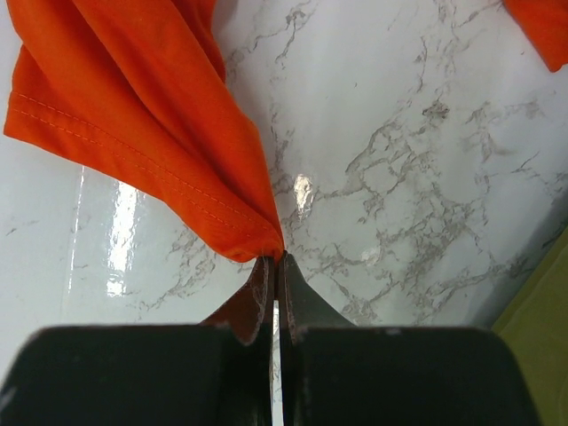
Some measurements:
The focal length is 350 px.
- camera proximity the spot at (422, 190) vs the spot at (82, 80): The spot at (82, 80)
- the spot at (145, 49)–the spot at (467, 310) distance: 0.205 m
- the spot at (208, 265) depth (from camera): 0.175 m
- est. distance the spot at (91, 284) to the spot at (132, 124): 0.084 m
